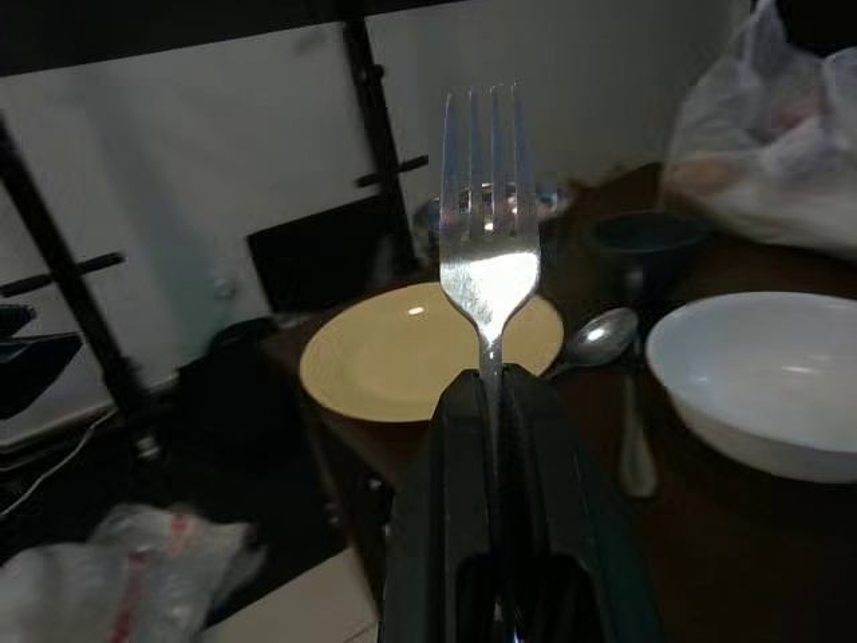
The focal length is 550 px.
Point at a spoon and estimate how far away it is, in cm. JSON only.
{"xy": [605, 335], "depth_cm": 37.8}
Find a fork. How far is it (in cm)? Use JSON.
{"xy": [489, 241], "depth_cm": 12.6}
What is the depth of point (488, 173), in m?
0.135
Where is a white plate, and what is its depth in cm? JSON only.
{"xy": [382, 362], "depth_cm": 43.1}
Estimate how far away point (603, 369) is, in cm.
37.7
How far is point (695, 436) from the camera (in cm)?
30.4
